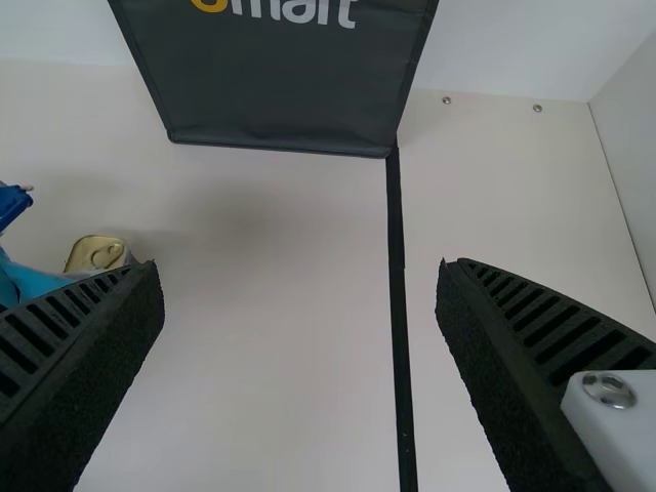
Operator: Pixel (31, 21) or the tin: which one is nearer the camera? Tell me briefly. Write unknown for anything that's not in the picture.
Robot: That's the tin.
Operator: Can you tell how far pixel (129, 476) is from the camera? Tell me briefly.
Robot: Estimated at 0.368 m.
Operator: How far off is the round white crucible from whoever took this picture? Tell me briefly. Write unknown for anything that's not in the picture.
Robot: unknown
Operator: Camera-to-pixel (204, 324) range? Tell me briefly.
Robot: Maybe 0.432 m.
